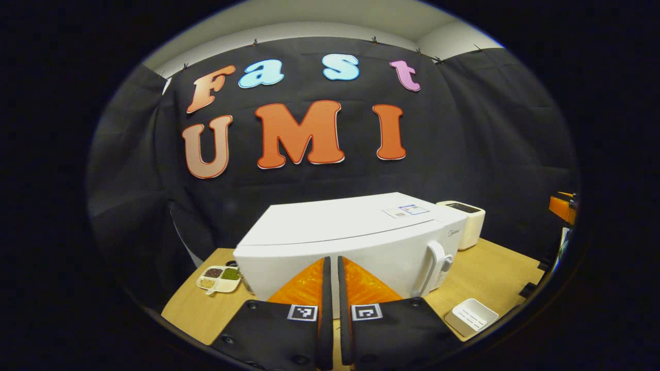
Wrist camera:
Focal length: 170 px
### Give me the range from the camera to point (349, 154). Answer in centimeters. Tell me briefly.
The depth of point (349, 154) is 72.3cm.

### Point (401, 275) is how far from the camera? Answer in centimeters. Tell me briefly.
Seen from the camera, point (401, 275) lies at a depth of 23.7cm.

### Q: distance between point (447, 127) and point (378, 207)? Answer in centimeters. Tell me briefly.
A straight line from point (447, 127) to point (378, 207) would be 87.1cm long.

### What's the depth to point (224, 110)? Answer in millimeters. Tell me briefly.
In camera coordinates, point (224, 110) has a depth of 593mm.

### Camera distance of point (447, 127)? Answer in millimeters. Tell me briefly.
Point (447, 127) has a depth from the camera of 763mm.

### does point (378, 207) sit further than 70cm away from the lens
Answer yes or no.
no

